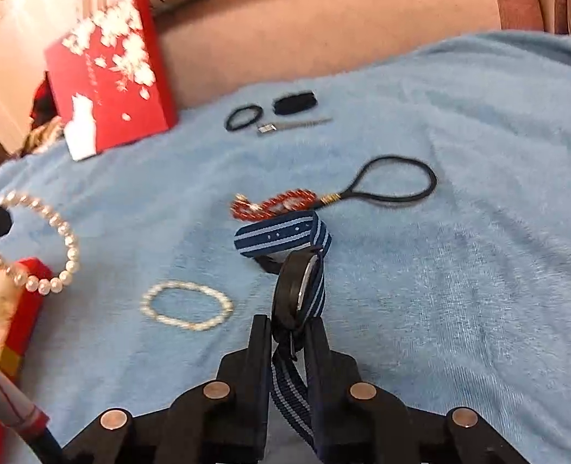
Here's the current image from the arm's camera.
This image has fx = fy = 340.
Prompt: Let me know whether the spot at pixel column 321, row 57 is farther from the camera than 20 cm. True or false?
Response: True.

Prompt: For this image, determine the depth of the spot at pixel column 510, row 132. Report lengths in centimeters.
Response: Roughly 24.7 cm from the viewpoint.

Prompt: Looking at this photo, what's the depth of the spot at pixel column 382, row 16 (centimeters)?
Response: That's 40.1 cm.

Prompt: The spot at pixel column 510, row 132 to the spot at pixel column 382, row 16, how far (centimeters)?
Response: Close to 27.9 cm.

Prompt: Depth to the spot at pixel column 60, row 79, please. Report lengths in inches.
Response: It's roughly 17.6 in from the lens.

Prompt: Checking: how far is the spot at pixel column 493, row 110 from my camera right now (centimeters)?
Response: Close to 27.3 cm.

